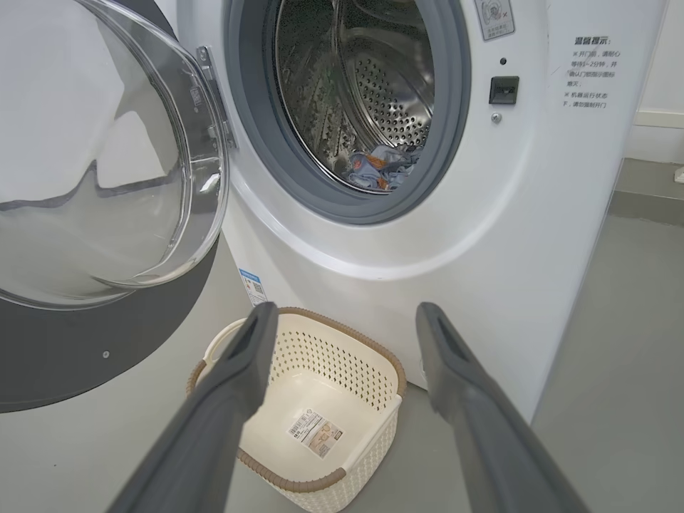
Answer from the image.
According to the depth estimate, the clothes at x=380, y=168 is 54.3 centimeters from the camera.
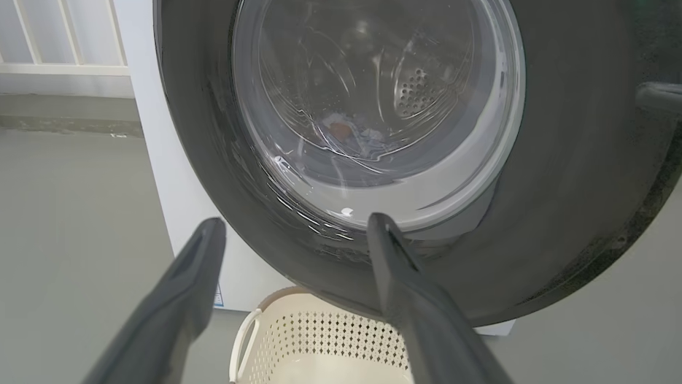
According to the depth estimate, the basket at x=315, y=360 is 58.9 centimeters from the camera.
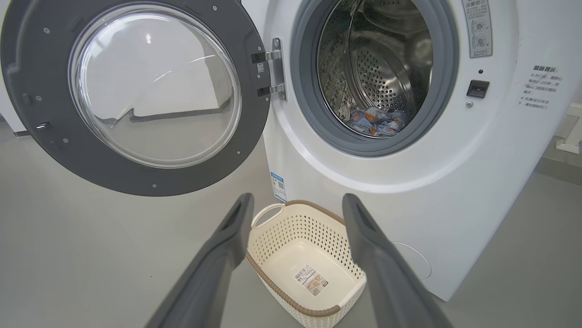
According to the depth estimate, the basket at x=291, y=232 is 62.8 centimeters from the camera.
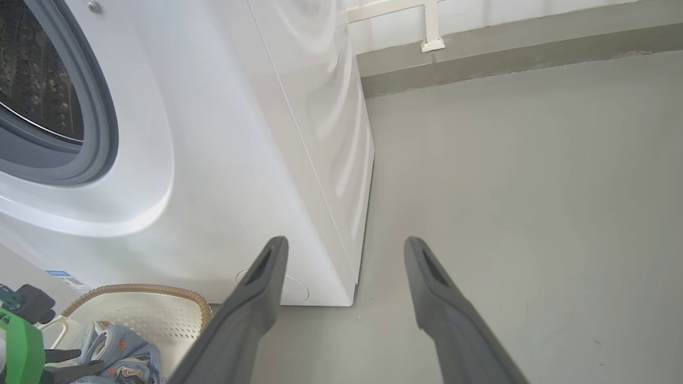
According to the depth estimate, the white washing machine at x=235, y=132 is 22.2 centimeters from the camera.
